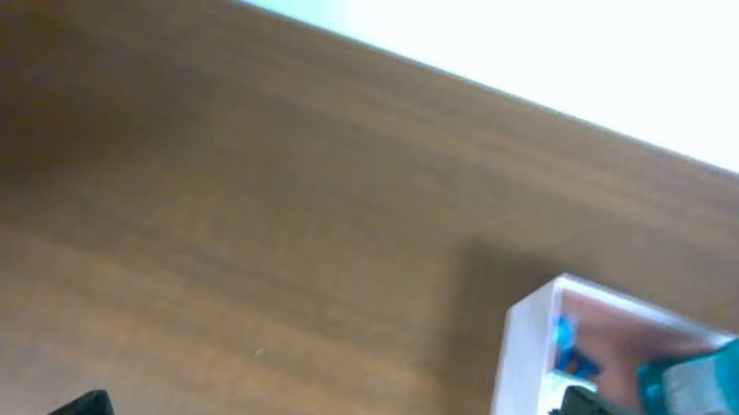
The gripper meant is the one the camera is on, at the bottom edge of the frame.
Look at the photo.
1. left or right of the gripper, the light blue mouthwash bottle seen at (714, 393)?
right
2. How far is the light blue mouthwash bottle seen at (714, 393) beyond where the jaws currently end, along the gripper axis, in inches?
8.8 inches
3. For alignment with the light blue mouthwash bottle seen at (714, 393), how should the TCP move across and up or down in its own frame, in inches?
right by 12.6 inches, down by 8.1 inches
